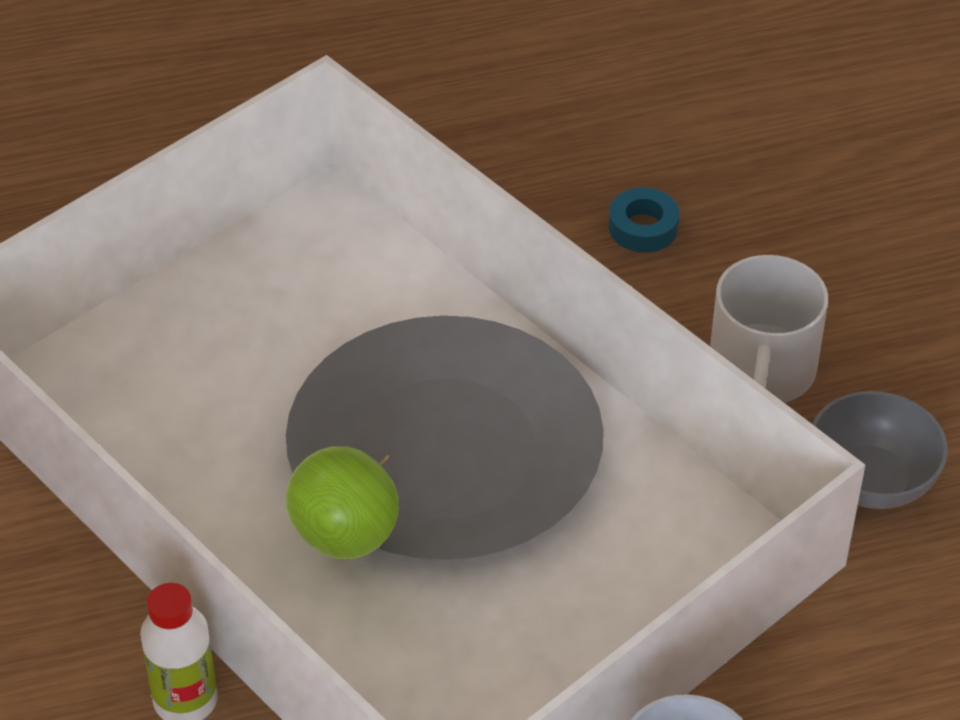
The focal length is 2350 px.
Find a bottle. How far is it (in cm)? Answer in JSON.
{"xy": [178, 655], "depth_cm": 160.9}
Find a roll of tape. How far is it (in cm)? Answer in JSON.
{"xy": [643, 233], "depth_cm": 197.3}
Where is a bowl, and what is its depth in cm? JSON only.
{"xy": [887, 445], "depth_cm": 183.6}
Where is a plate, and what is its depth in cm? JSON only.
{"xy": [457, 430], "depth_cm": 184.5}
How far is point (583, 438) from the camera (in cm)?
182.2
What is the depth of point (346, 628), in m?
1.723
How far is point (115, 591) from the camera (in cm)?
174.9
